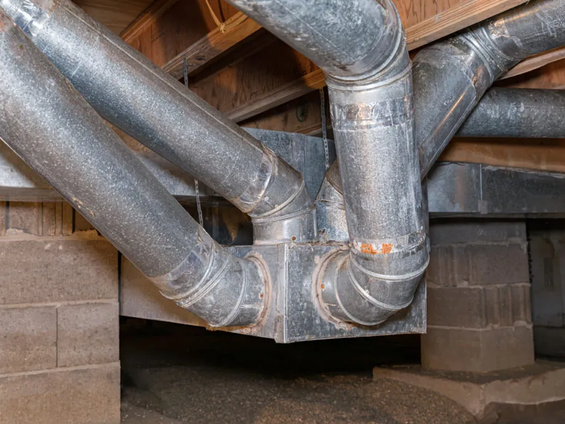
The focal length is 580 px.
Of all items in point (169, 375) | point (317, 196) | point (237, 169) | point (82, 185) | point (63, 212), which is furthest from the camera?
point (169, 375)

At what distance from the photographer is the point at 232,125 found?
1504 millimetres

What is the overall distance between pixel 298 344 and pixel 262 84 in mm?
3974

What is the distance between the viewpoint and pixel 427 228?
169 cm

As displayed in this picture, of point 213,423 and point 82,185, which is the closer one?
point 82,185

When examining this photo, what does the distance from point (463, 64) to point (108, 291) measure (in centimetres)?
202

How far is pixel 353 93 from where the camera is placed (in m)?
1.23

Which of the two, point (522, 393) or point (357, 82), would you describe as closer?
point (357, 82)

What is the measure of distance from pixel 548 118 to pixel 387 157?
973mm

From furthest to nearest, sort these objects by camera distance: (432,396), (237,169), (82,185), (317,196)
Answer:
(432,396) > (317,196) > (237,169) > (82,185)

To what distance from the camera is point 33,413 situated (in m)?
2.65

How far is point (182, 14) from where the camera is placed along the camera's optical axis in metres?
2.17

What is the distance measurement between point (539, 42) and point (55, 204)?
7.29 ft

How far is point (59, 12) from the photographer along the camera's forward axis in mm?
1287

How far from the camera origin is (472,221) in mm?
3707

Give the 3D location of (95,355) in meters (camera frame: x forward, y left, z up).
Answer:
(2.81, 0.89, -0.68)

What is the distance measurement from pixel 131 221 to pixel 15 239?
1680mm

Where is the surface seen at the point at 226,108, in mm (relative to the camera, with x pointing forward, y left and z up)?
(2580, 249, 454)

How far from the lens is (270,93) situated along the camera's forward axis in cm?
225

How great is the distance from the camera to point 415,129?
1.35 m

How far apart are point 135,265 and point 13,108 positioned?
489mm

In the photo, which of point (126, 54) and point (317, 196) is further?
point (317, 196)

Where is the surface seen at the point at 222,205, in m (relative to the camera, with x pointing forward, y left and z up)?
(2.36, 0.24, 0.03)
